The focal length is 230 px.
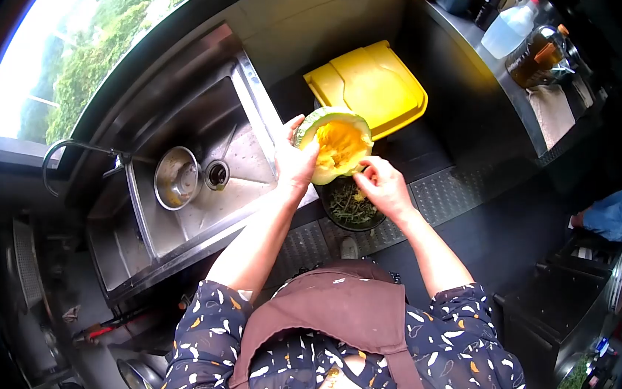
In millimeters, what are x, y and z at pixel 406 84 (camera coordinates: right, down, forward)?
(362, -430, 744)

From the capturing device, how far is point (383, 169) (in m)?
0.384

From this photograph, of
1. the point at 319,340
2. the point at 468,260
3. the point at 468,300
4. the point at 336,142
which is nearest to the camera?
the point at 319,340

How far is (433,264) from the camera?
12.57 inches

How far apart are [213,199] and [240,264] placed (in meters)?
0.602

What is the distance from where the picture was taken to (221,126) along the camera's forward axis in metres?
0.811

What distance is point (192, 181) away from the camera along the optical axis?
834 millimetres

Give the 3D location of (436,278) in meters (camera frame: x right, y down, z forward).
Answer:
(0.204, 0.136, 0.312)

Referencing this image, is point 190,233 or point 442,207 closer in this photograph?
point 190,233

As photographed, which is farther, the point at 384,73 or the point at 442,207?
the point at 442,207

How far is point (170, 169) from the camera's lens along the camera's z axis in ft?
2.641

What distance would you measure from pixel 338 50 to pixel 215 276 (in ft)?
3.252

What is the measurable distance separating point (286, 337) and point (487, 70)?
85.8cm

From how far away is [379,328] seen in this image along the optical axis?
200 mm

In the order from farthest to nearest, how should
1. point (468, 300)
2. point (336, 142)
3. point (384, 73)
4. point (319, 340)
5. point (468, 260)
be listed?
point (468, 260)
point (384, 73)
point (336, 142)
point (468, 300)
point (319, 340)

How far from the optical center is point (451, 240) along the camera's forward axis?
121.4 centimetres

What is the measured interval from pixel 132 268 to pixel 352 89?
135.1 cm

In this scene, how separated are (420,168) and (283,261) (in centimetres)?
104.5

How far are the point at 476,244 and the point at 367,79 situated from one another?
1243mm

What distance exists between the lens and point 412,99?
737 mm

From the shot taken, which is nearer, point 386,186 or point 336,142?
point 386,186

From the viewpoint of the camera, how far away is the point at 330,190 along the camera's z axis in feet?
3.695

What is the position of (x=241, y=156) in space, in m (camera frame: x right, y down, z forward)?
(-0.258, -0.141, 0.804)
